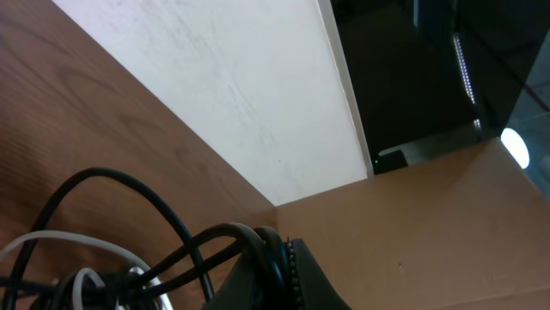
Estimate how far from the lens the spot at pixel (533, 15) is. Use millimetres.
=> From where the picture was taken, the spot at pixel (533, 15) is about 813mm away.
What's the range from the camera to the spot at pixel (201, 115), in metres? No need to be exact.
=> The camera sees the spot at pixel (201, 115) at a depth of 0.62m.
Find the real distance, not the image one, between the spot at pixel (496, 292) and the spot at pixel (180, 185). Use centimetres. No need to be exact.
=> As the crow flies, the spot at pixel (496, 292) to the spot at pixel (180, 185) is 79cm.
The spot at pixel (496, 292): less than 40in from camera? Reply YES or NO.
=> YES.
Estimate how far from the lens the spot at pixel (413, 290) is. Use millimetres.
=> In this image, the depth of the spot at pixel (413, 290) is roughly 750mm.
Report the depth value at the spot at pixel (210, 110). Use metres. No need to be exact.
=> In camera coordinates, the spot at pixel (210, 110) has a depth of 0.61m.
